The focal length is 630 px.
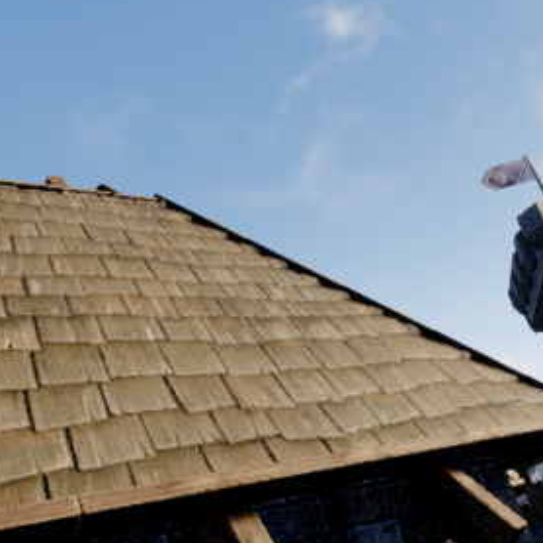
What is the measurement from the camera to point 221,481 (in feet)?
9.23

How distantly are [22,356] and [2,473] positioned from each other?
0.89 m

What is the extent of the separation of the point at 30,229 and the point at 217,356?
189 centimetres

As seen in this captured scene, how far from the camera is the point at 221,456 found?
10.0 ft

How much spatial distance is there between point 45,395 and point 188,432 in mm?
686

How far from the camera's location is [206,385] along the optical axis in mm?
3541

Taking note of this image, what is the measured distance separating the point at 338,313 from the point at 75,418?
2.36 meters

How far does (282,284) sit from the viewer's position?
5.14 metres

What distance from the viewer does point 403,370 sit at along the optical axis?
169 inches

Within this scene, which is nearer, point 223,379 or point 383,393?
point 223,379

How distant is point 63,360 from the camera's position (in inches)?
136

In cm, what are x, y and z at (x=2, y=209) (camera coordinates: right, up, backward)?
(-197, 47, -505)

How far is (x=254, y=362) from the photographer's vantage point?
3867mm

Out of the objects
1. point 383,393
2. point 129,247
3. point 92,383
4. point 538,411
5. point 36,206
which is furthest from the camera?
point 36,206

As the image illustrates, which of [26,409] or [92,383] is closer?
[26,409]

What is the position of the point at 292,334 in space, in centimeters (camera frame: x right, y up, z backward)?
(17, -43, -435)

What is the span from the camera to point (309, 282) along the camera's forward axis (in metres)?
5.34

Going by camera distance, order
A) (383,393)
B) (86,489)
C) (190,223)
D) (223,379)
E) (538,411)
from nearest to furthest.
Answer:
(86,489), (223,379), (383,393), (538,411), (190,223)

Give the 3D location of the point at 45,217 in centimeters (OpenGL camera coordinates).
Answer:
(-170, 43, -515)

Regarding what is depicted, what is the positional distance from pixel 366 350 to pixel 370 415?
828 mm

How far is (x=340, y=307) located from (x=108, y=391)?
2.19 meters

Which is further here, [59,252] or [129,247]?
[129,247]

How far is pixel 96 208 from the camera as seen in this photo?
18.5 feet
